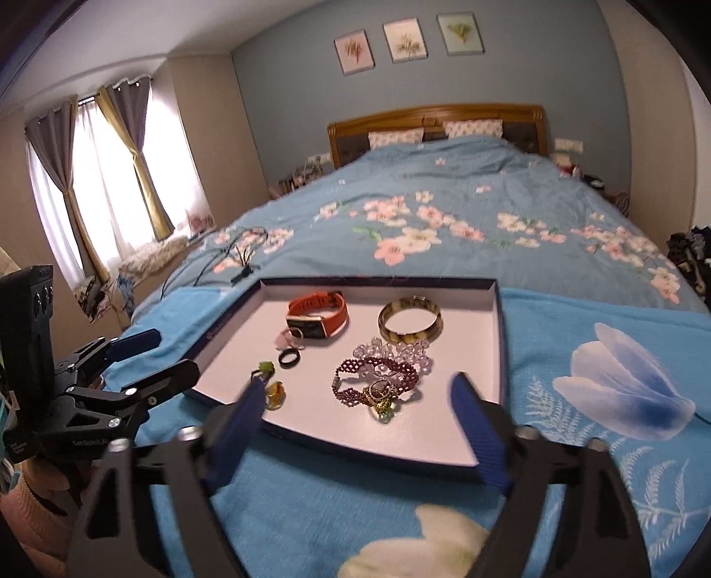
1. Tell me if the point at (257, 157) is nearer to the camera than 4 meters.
Yes
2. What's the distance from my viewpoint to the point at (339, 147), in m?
2.10 meters
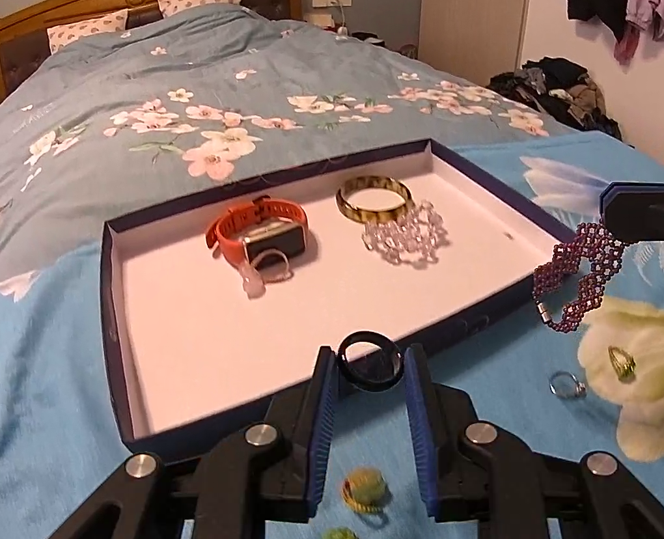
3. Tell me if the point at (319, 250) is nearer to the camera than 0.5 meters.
Yes
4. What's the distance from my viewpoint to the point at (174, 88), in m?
0.85 meters
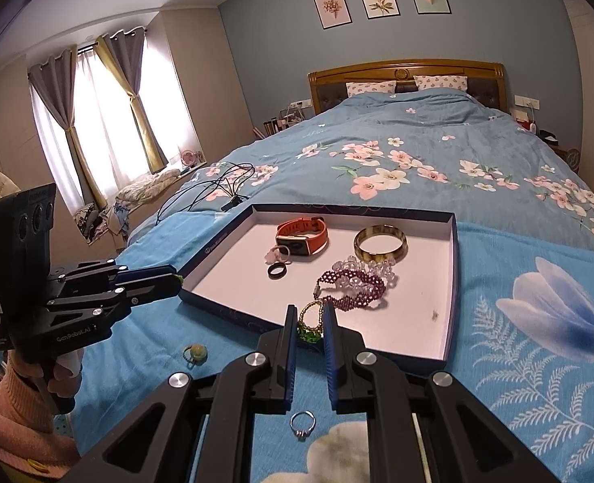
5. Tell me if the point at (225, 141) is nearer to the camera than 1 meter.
No
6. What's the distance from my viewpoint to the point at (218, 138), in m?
2.48 meters
